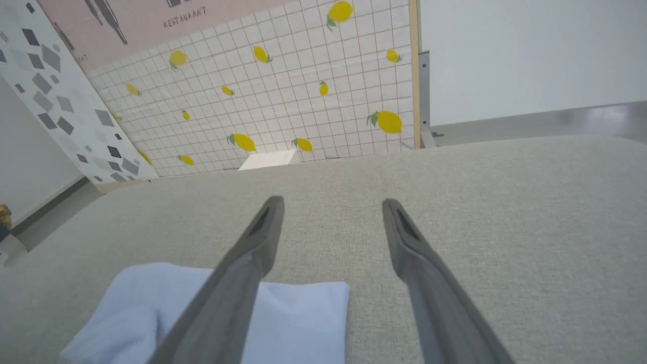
Question: quick q: the surface at <243, 42> under 40 cm from the cam? Return JSON.
Answer: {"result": false}

Question: Where along the depth axis is the surface at <474, 81>, counting from the camera (cm)? Return JSON.
Answer: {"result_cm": 88.0}

Question: The surface at <468, 264> is how far from the camera (cm)? Return JSON.
Answer: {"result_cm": 21.5}

Question: How far back from the lens is the surface at <154, 242> (cm)? Return JSON.
Answer: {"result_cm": 35.2}

Question: does the camera sit more than 200 cm from the surface at <537, 50>
Return JSON.
Answer: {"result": false}

Question: When you look at this picture and think about how far things are from the camera, which would you say is nearer, the surface at <422, 27> or the surface at <245, 284>? Return JSON.
Answer: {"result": "surface at <245, 284>"}

